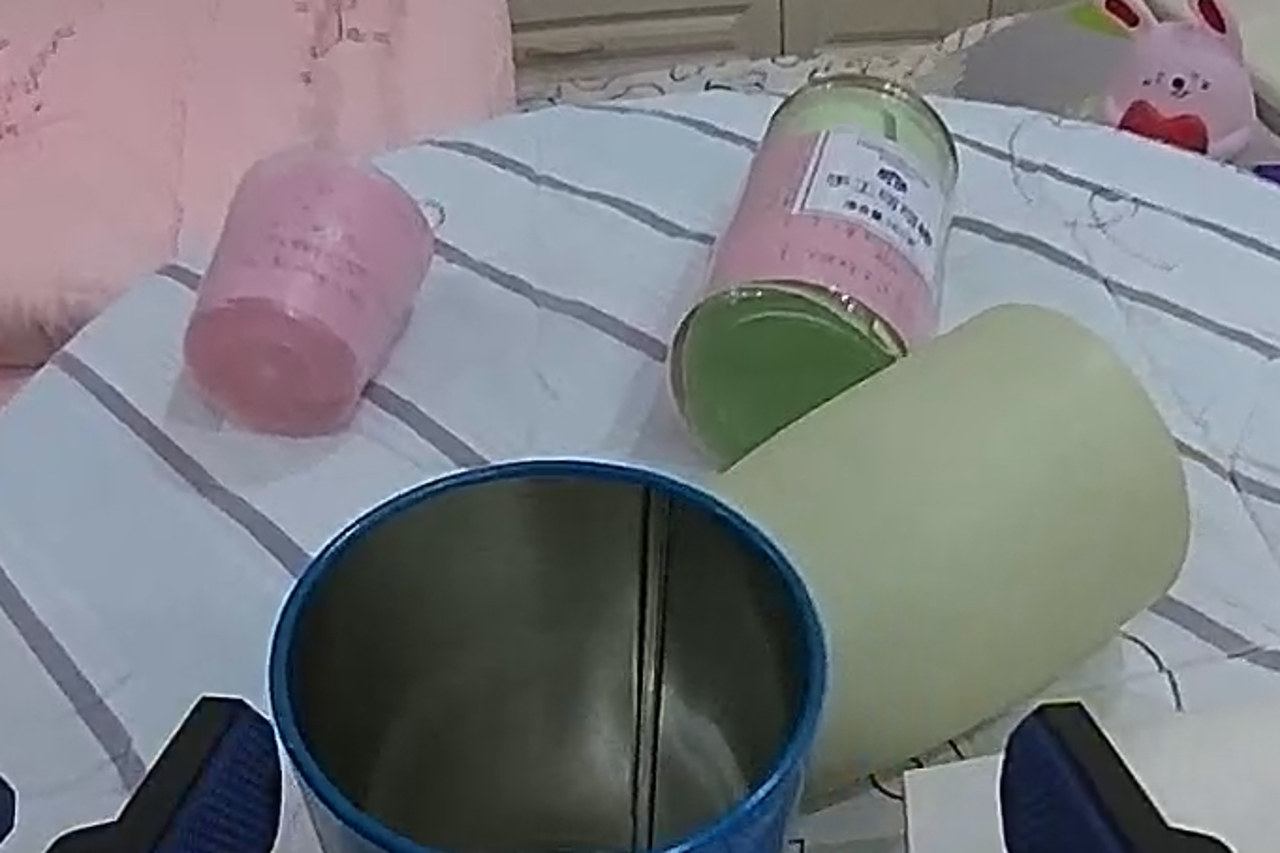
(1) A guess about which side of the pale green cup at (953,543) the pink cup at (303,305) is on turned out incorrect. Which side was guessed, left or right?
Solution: right
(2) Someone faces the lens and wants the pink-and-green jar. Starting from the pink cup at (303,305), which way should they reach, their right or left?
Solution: left
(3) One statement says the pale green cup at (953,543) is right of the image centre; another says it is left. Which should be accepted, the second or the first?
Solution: the first
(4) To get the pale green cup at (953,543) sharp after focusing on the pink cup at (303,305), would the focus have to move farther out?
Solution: no
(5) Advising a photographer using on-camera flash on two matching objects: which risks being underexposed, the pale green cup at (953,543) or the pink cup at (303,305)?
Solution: the pink cup
